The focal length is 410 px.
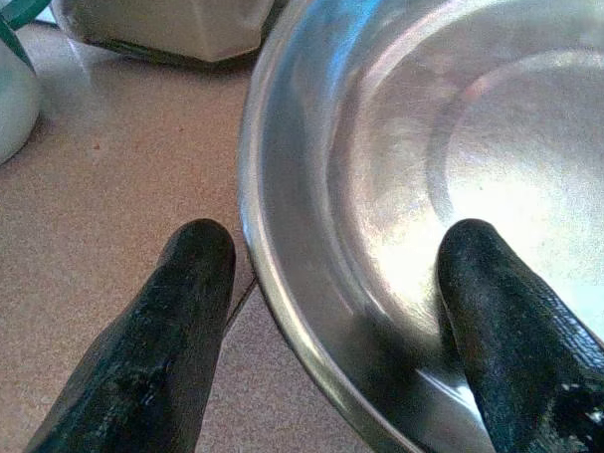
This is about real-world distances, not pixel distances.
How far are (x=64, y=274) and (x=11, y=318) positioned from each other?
0.017 m

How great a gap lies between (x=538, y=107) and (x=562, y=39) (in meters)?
0.024

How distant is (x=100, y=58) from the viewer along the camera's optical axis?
199 mm

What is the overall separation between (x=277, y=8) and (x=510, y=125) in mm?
111

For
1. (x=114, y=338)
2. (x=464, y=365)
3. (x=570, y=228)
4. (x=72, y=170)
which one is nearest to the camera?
(x=114, y=338)

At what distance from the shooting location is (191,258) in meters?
0.085

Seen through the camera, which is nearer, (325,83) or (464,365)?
(464,365)

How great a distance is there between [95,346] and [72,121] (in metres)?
0.140

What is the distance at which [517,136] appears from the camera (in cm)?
11.9

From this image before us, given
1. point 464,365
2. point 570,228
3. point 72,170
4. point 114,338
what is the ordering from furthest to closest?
point 72,170
point 570,228
point 464,365
point 114,338

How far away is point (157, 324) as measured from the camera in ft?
0.216

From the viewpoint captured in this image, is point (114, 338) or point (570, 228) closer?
point (114, 338)

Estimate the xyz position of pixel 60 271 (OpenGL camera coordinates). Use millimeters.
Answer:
(-75, -14, -125)

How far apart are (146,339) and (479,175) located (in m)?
0.099

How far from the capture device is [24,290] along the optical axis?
0.122m

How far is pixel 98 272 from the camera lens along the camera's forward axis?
0.407 ft

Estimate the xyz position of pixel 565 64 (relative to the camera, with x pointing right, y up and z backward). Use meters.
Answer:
(0.083, 0.051, -0.123)

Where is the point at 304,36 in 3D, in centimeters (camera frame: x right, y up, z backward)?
(0.1, 5.2, -10.9)

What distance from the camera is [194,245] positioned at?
8.9 centimetres

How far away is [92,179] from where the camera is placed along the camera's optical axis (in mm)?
149

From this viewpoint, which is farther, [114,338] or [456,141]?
[456,141]

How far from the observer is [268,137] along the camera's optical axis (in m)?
0.101

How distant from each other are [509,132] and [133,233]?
123 millimetres
